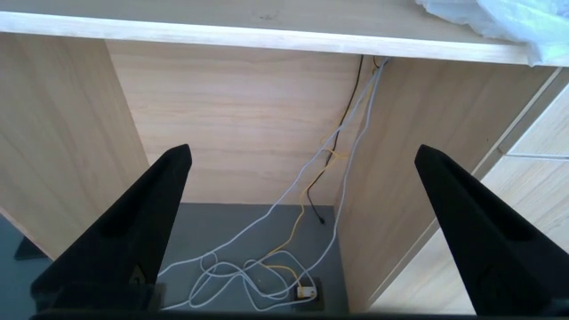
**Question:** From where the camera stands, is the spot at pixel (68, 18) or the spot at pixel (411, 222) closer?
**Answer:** the spot at pixel (68, 18)

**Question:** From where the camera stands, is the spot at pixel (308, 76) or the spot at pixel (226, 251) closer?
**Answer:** the spot at pixel (308, 76)

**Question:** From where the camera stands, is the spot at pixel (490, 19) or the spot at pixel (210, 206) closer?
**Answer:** the spot at pixel (490, 19)

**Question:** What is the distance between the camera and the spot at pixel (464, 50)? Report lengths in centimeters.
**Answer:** approximately 27.0 cm

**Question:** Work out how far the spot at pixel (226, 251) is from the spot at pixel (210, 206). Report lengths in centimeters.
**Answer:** approximately 22.5 cm

